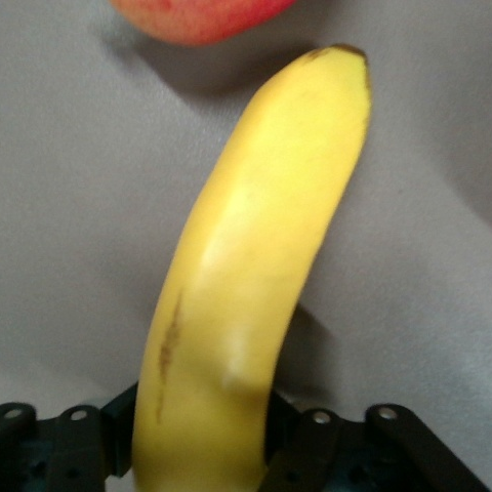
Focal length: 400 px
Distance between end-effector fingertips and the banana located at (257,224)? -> 9.4 centimetres, roughly.
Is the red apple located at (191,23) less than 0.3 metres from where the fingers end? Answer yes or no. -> yes
